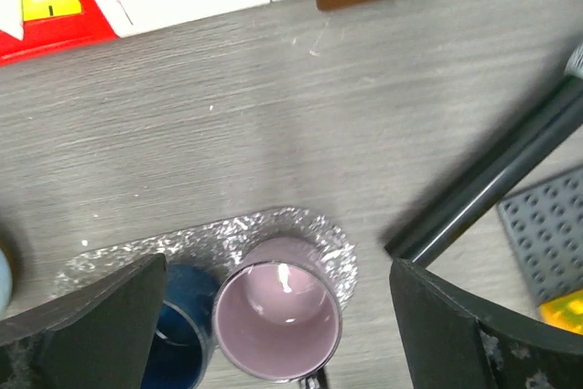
Measured sideways from the fingers, the position of the navy mug at (182,343) is 89 mm to the left.
Distance from the claw tips to the mauve mug at (276,308) is estimated at 222 mm.
Counting only the direction the gripper points, the navy mug at (182,343) is ahead of the jaw tips by 61 mm.
